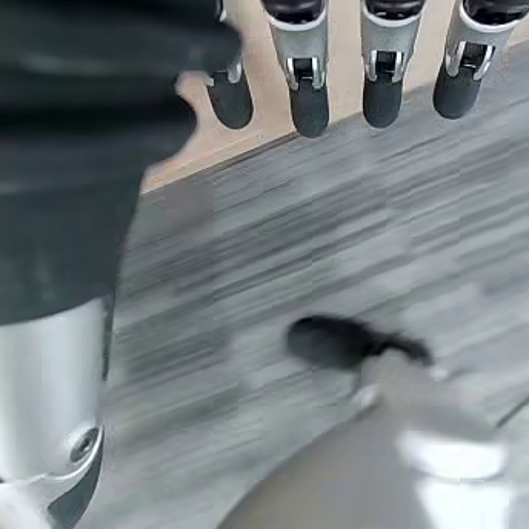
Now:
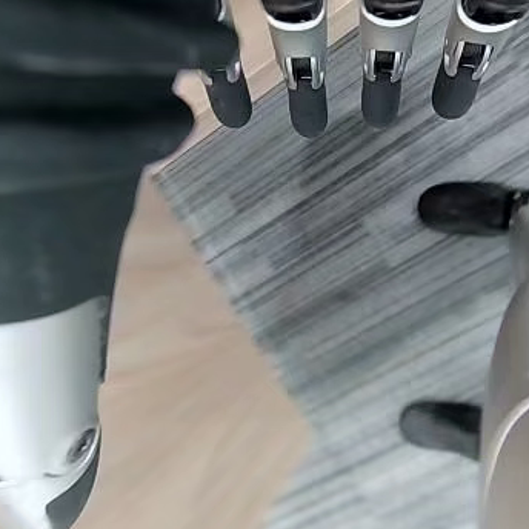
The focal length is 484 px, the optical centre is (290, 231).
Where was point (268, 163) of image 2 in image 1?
[151, 261]
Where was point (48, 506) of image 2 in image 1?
on the gripper
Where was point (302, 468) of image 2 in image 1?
out of view
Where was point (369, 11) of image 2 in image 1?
on the gripper
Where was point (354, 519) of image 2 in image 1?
out of view
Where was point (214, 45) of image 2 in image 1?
on the gripper
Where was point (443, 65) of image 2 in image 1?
on the gripper
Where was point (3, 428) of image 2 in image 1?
on the gripper
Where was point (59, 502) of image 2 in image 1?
on the gripper
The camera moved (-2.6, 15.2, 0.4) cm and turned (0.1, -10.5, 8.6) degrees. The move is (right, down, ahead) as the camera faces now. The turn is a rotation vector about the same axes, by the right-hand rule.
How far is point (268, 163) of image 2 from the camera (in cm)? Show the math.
In image 1: (151, 261)
Lens distortion: small
Corrected for the turn = (151, 261) rotated by (-0.1, 10.5, -8.6) degrees = (249, 274)
Disparity in y = 274 − 163 = 111 px
Pixels from centre = 274 − 231 = 43 px
Depth = (focal length × move down − pixels from centre × move ahead) ÷ disparity = (484 × 15.2 − 43 × 0.4) ÷ 111 = (7356.8 − 17.2) ÷ 111 = 7339.6 ÷ 111 = 66.1 cm
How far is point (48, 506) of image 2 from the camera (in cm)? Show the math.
In image 1: it moves with the camera, so can't triangulate
Depth ≈ 7.7 cm
